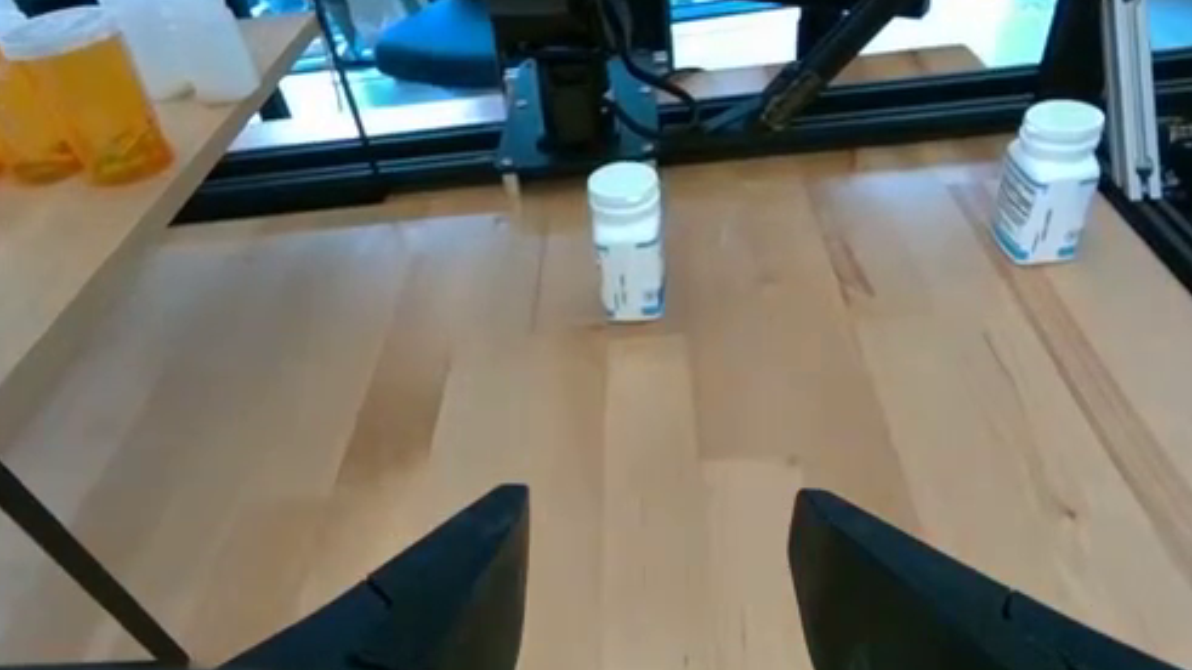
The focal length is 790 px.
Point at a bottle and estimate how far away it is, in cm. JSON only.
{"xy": [1049, 166], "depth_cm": 43.4}
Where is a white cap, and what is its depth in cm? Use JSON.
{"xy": [66, 30], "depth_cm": 32.8}
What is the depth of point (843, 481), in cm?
37.0
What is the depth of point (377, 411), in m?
0.45
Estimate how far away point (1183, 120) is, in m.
0.58
